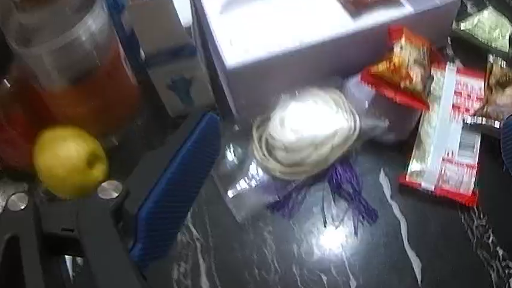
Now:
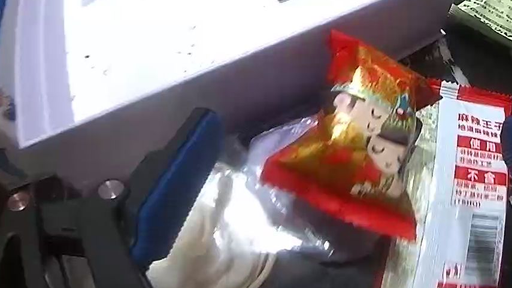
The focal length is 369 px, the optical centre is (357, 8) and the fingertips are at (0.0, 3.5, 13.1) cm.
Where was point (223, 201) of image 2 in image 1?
[332, 100]
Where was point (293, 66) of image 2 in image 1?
[369, 42]
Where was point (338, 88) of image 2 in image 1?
[394, 42]
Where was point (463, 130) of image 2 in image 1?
[458, 88]
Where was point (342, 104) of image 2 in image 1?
[396, 47]
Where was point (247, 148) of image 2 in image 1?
[343, 80]
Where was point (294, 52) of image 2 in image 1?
[365, 38]
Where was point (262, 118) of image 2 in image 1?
[348, 71]
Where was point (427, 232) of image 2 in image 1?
[437, 133]
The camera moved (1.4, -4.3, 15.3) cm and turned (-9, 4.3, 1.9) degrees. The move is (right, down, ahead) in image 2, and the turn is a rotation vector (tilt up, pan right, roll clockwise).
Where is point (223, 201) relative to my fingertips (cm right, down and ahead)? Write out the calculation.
Same point in image 1: (332, 100)
Lens distortion: too large to triangulate
Depth by eye ≈ 11.5 cm
Right of the camera ≈ -4.9 cm
Down from the camera ≈ 7.1 cm
Offset = (right, down, depth) - fingertips = (-4.9, 7.1, 11.5) - (0.0, 3.5, 13.1) = (-4.9, 3.6, -1.6) cm
Between the fingers? no
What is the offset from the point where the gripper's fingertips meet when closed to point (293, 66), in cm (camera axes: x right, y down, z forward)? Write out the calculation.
Same point in image 1: (369, 42)
Lens distortion: small
Corrected for the turn = (369, 42) rotated by (9, -4.3, -1.9) degrees = (341, -16)
Disparity in y = -16 - 66 = -82 px
Pixels from centre = -16 - 8 = -24 px
Depth = (focal length × move down - pixels from centre × move ahead) / disparity = (369 × (-4.3) - (-24) × 15.3) / (-82) = (-1586.7 - (-367.2)) / (-82) = -1219.5 / (-82) = 14.9 cm
Right of the camera = (x - centre x) × depth / focal length = (293 - 357) × 14.9 / 369 = -2.6 cm
Down from the camera = (y - centre y) × depth / focal length = (66 - 8) × 14.9 / 369 = 2.3 cm
Offset = (right, down, depth) - fingertips = (-2.6, 2.3, 14.9) - (0.0, 3.5, 13.1) = (-2.6, -1.2, 1.8) cm
Between the fingers? no
